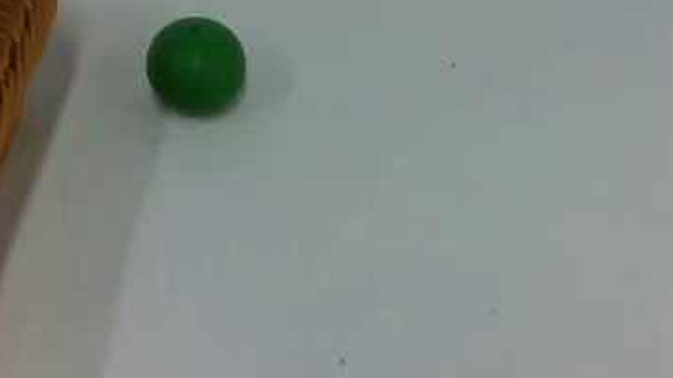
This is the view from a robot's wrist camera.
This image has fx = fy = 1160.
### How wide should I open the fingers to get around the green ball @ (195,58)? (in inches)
1.7 inches

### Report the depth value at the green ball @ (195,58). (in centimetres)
49.0 centimetres

